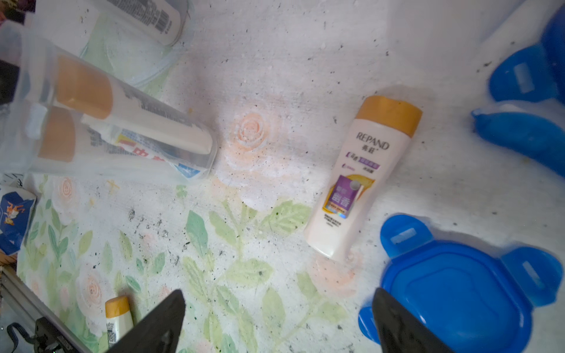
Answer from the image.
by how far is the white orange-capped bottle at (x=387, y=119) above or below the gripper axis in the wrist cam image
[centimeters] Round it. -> 6 up
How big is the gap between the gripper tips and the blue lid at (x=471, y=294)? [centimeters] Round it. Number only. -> 14
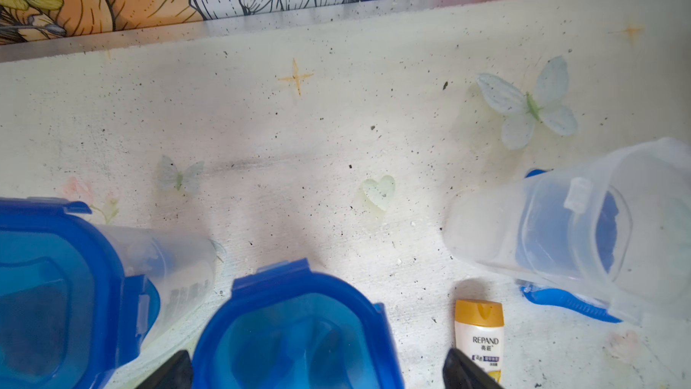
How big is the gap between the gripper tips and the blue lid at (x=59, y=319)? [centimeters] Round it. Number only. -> 10
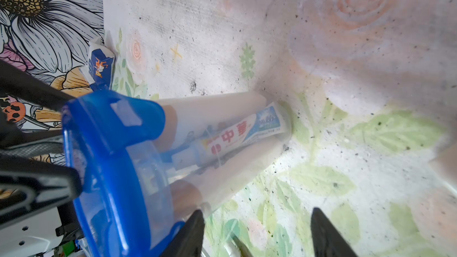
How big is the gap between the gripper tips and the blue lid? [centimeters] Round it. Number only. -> 8
